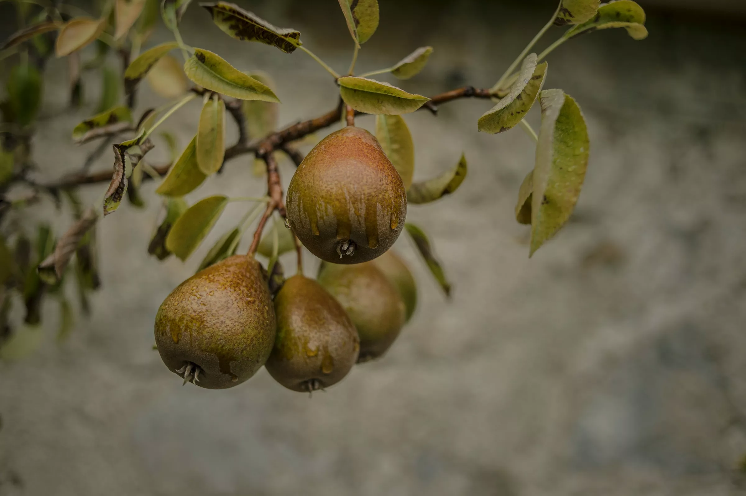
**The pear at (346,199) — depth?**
The depth is 13.5 inches.

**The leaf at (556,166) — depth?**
The depth is 13.2 inches.

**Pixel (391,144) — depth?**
The depth is 16.7 inches.

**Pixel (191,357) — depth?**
The depth is 14.2 inches.

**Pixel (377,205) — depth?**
The depth is 13.6 inches.

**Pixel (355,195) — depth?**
The depth is 13.5 inches.

